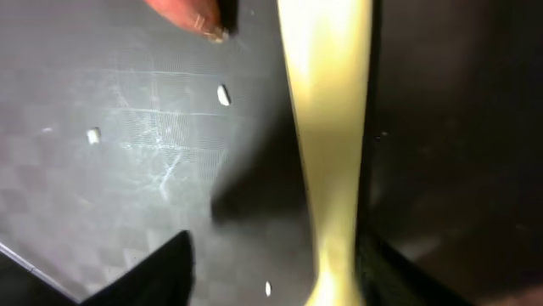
Figure out whether the surface at <14, 282> or the surface at <51, 78> is nearer the camera.
A) the surface at <14, 282>
B) the surface at <51, 78>
B

Camera distance of the surface at <305, 171>?
A) 21 cm
B) 9 cm
C) 6 cm
D) 14 cm
B

Depth to the surface at <297, 276>, please.
A) 22 cm
B) 11 cm
B

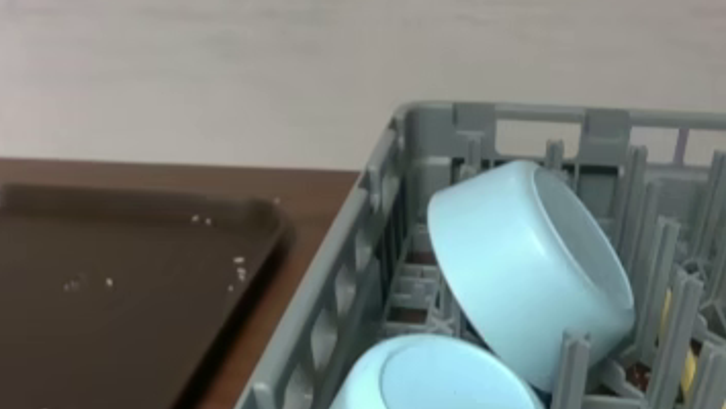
Figure out whether the surface at <510, 385> or the surface at <322, 295> is nearer the camera.
A) the surface at <322, 295>
B) the surface at <510, 385>
B

Camera distance of the surface at <532, 15>?
A) 185 cm
B) 101 cm
C) 55 cm
D) 340 cm
C

Depth to the surface at <301, 185>, please.
A) 17 cm
B) 61 cm
C) 32 cm
D) 117 cm
B

